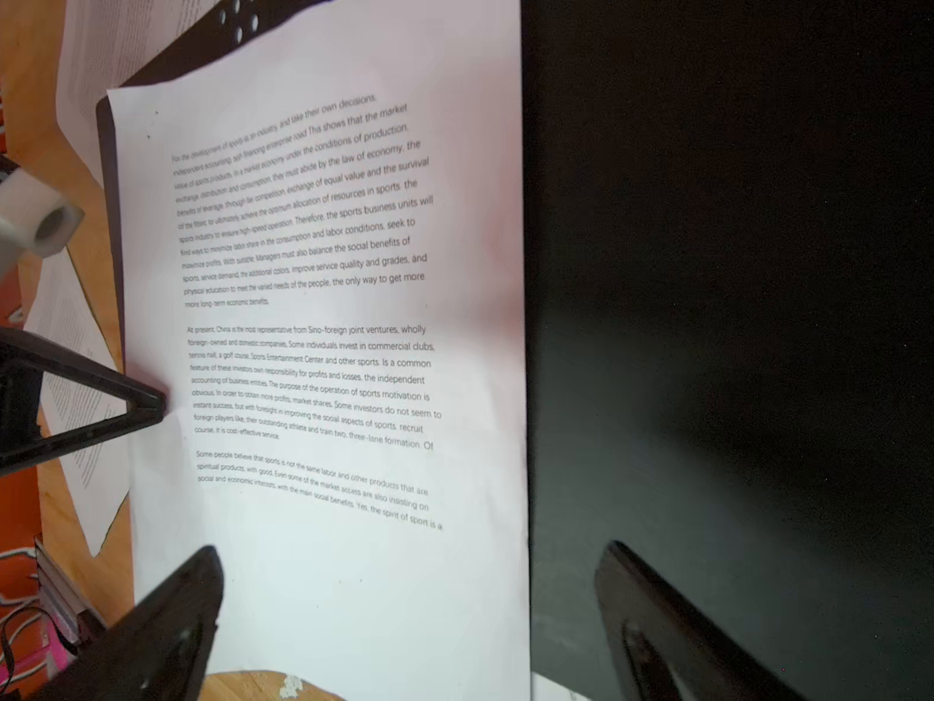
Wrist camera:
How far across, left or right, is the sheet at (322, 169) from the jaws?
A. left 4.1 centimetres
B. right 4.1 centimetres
A.
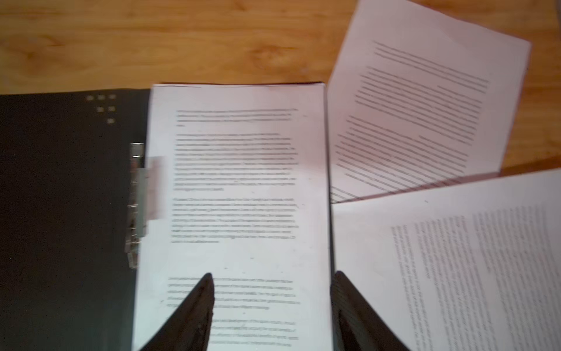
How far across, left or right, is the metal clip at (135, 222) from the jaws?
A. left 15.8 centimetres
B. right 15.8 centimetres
A.
